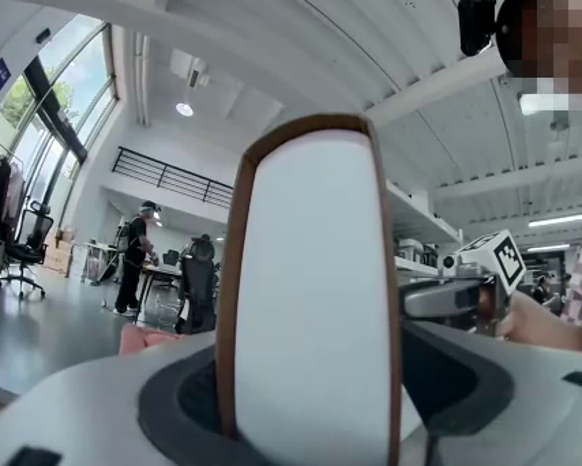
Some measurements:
<question>which is nearer, point x=363, y=42 or point x=337, y=111</question>
<answer>point x=363, y=42</answer>
<question>camera to point x=146, y=149 longer than camera to point x=293, y=98? True or false?</question>
<answer>true</answer>
<question>If you measured straight from point x=337, y=111 to point x=311, y=55 with a ruler, what would you get? (in m) Digits only.</question>
<answer>0.52</answer>
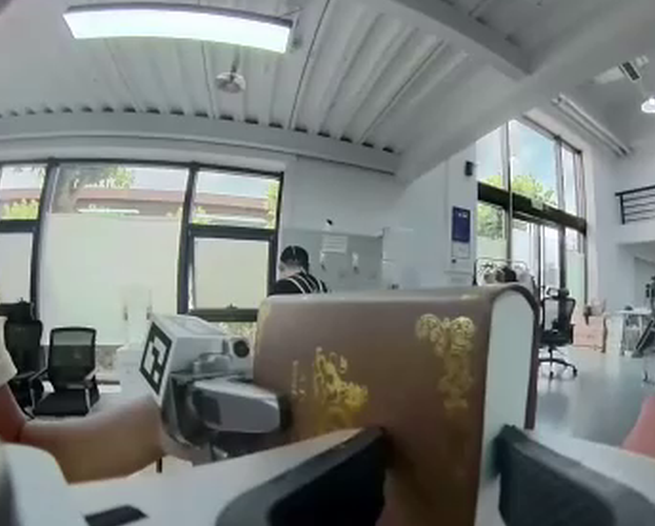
<question>which is nearer, point x=290, y=242 or point x=370, y=143</question>
<answer>point x=290, y=242</answer>
<question>camera to point x=299, y=73 longer than camera to point x=259, y=134? True or false?</question>
<answer>false</answer>
<question>If you measured straight from point x=259, y=134 to point x=204, y=269 with a ruler, what would you get? (in m) Digits only.</question>
<answer>1.43</answer>
